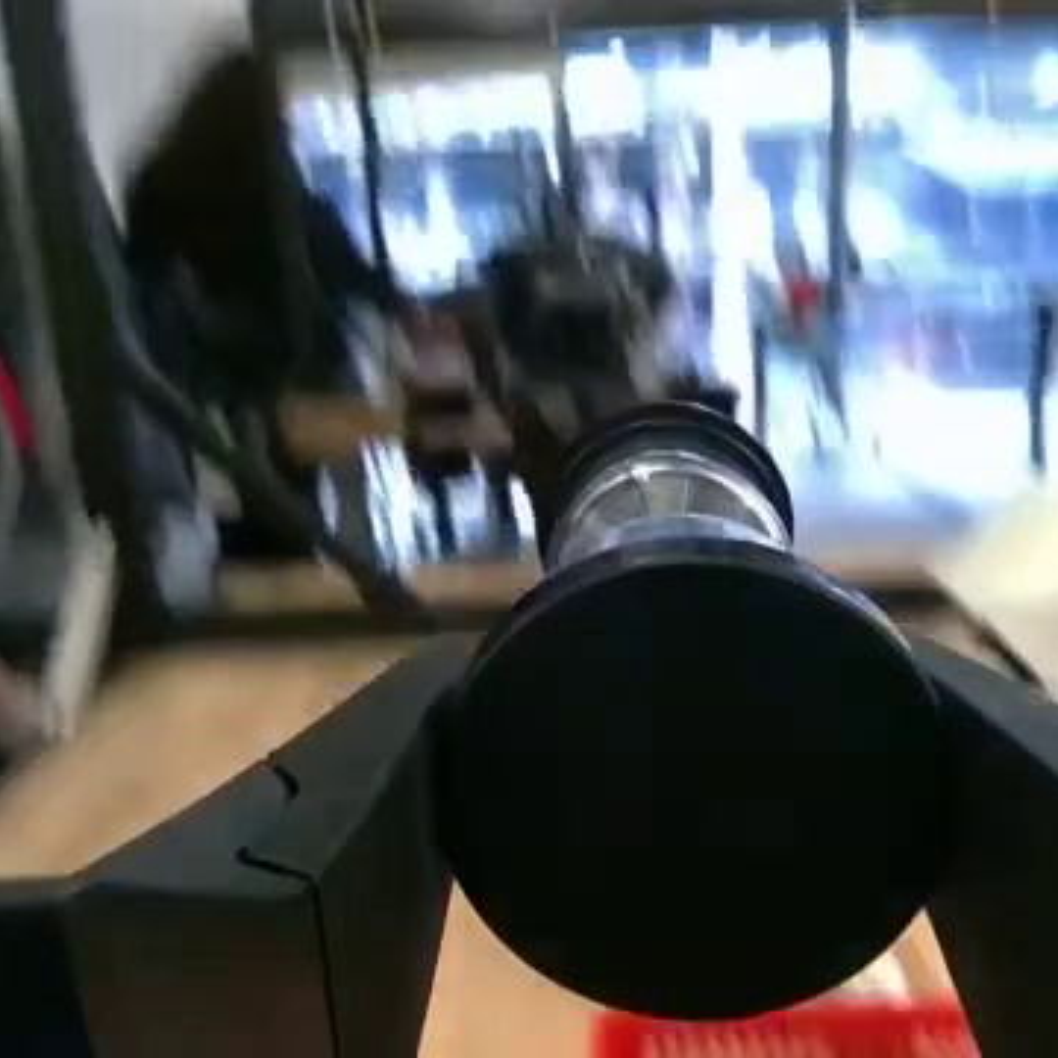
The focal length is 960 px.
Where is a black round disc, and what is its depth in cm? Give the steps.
Pixel: (695, 792)
Edges: (442, 778), (941, 778)
Size in the image = 941 − 442 = 499 px
Real size ≈ 4.5 cm
Depth = focal length × real size / size in the image = 960 × 4.5 / 499 = 8.7 cm
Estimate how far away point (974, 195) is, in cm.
402.6
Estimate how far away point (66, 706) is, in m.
0.662
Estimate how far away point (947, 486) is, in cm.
376.4
